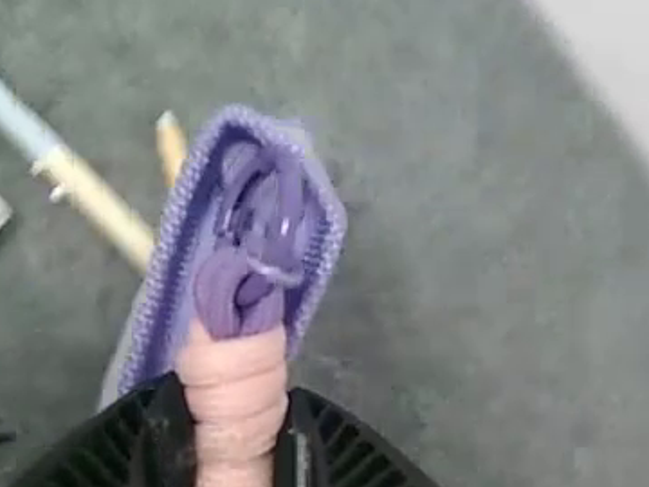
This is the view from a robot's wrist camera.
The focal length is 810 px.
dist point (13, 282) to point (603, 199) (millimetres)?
315
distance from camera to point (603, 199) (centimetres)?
46.1
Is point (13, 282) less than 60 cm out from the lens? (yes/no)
Yes.
